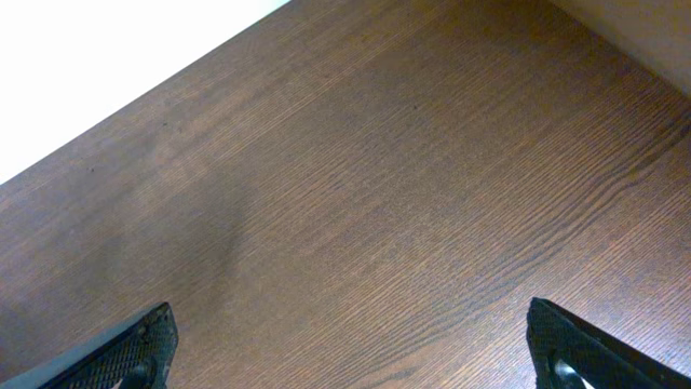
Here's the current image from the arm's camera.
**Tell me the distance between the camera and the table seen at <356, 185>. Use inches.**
13.7 inches

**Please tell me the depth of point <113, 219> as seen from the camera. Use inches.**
14.5 inches

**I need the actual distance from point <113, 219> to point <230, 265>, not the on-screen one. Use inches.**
5.7 inches

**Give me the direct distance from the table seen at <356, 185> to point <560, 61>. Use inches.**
10.1 inches

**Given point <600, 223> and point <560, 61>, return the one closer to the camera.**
point <600, 223>

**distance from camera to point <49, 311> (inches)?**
13.5 inches

